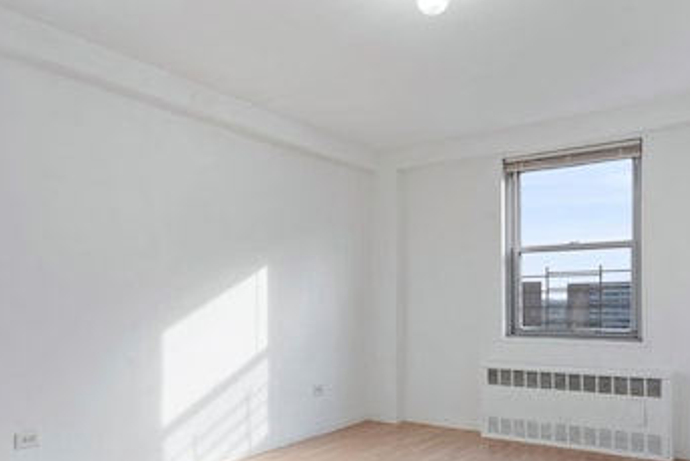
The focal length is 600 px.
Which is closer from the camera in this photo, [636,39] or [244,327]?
[636,39]

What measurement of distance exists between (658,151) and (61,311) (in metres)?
4.73

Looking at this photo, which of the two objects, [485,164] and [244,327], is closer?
[244,327]

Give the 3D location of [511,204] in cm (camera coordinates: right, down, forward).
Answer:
(159, -23, 597)

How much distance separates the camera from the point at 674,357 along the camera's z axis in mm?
4962

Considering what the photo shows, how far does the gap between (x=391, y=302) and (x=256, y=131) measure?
2.35m

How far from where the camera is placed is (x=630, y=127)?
5242 mm

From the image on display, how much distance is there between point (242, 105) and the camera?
483 cm

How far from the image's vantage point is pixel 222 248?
15.3ft

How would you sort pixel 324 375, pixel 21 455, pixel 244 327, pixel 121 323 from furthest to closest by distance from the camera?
pixel 324 375 > pixel 244 327 > pixel 121 323 > pixel 21 455

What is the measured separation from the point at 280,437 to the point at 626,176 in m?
3.77

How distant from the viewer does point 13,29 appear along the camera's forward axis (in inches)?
131

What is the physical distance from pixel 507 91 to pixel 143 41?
8.78 ft

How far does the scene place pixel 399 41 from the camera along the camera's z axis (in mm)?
3851

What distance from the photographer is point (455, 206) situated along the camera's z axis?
6159mm

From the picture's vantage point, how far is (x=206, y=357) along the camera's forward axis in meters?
4.42

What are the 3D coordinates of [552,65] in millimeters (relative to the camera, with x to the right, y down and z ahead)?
(1371, -1082, 4287)

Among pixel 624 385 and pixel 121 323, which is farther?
pixel 624 385

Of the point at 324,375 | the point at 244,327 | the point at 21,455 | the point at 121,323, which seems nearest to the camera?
the point at 21,455

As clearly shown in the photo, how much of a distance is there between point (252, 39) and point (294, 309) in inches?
98.7

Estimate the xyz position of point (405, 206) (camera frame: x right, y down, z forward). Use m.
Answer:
(0.62, -0.23, 6.48)

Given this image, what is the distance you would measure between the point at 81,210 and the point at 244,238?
1513mm

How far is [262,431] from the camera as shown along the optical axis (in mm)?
4887
